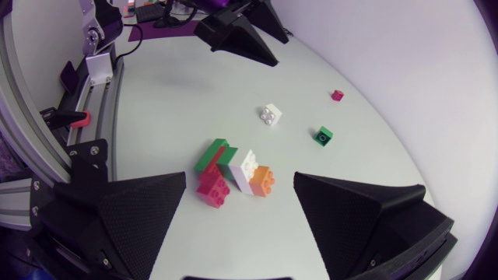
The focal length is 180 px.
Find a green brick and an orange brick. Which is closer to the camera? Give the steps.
Green brick: pixel (220, 142), depth ≈ 25.9 cm
Orange brick: pixel (261, 182), depth ≈ 21.9 cm
Depths: 21.9 < 25.9
Closer: orange brick
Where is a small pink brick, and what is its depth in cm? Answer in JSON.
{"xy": [338, 94], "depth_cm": 50.3}
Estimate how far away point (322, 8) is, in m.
0.70
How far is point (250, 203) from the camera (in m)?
0.24
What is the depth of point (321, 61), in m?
0.76
